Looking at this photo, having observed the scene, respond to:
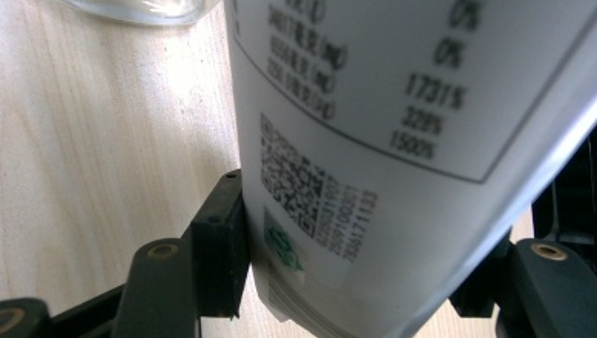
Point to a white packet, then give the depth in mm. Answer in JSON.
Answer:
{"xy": [379, 140], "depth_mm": 44}

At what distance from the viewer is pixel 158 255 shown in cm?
6.8

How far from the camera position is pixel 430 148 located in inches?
1.64

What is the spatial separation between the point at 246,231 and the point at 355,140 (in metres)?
0.048

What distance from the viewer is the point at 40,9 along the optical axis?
0.392 ft

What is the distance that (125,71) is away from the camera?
136mm

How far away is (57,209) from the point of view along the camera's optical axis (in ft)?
0.393

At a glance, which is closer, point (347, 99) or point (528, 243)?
point (347, 99)

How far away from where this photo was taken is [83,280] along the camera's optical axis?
0.405 feet

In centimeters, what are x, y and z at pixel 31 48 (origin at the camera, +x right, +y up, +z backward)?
(-9.3, 4.2, -11.7)

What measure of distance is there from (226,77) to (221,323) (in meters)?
0.118

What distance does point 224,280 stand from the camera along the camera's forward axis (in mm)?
74

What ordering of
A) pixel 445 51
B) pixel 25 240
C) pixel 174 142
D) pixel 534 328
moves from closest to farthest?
pixel 445 51, pixel 534 328, pixel 25 240, pixel 174 142

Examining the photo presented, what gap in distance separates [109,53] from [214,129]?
5.1 cm

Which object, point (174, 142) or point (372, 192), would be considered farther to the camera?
point (174, 142)

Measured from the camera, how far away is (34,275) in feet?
0.377

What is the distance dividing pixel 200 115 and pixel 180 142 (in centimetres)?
1.6

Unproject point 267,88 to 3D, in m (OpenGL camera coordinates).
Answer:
(-0.005, 0.012, -0.051)
